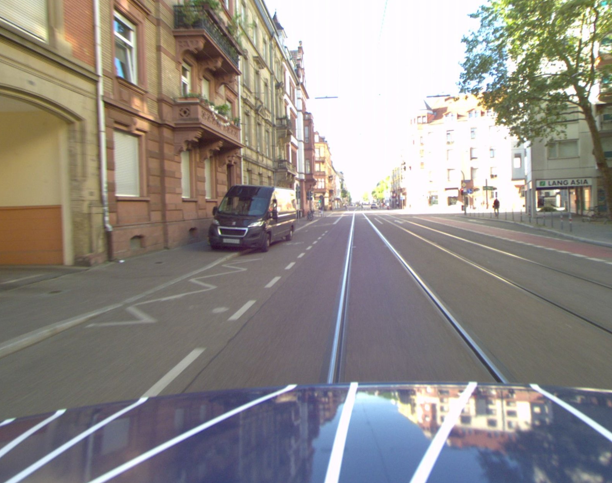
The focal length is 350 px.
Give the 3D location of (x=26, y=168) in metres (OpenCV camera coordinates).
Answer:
(-7.13, -1.98, 10.15)

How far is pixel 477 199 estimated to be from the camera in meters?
57.0

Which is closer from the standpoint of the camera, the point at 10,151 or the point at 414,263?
the point at 414,263

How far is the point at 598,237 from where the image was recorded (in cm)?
1276

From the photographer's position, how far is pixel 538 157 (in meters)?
25.6

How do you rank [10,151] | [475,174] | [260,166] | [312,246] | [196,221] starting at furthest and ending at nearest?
[475,174] → [260,166] → [196,221] → [312,246] → [10,151]

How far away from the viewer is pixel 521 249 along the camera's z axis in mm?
10730

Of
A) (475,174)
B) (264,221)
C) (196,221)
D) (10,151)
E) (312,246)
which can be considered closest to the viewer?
(10,151)

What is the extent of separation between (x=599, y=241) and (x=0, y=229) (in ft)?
62.0

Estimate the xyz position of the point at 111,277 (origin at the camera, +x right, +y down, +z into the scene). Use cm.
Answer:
(-470, 83, 967)

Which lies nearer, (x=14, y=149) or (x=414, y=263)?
(x=414, y=263)

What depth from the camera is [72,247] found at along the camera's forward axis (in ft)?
32.7

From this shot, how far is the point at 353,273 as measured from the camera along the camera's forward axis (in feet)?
28.0

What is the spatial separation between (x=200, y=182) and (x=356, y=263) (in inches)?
358

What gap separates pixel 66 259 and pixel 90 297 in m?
3.00

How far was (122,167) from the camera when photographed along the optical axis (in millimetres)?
11756

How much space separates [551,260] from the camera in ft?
28.8

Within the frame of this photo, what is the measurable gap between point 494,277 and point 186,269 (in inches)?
314

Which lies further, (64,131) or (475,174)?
(475,174)

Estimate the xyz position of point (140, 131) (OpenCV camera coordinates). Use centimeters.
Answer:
(-525, -365, 1202)

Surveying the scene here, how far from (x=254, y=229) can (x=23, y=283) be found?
595 centimetres

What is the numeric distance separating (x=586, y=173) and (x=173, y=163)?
94.1ft

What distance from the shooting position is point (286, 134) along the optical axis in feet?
102
